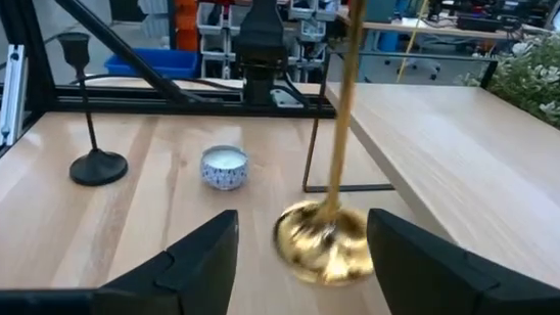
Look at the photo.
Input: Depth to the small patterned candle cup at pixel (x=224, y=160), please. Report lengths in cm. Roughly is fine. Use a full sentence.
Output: In this image, the depth of the small patterned candle cup at pixel (x=224, y=160) is roughly 42 cm.
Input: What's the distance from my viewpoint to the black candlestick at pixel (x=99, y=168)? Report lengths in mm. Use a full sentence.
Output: The black candlestick at pixel (x=99, y=168) sits 416 mm from the camera.
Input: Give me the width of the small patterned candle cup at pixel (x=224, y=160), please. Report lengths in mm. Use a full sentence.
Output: In reality, the small patterned candle cup at pixel (x=224, y=160) is 57 mm wide.
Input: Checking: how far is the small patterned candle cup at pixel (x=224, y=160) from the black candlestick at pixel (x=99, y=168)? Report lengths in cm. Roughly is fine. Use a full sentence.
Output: Measured in 3D, the distance from the small patterned candle cup at pixel (x=224, y=160) to the black candlestick at pixel (x=99, y=168) is 16 cm.
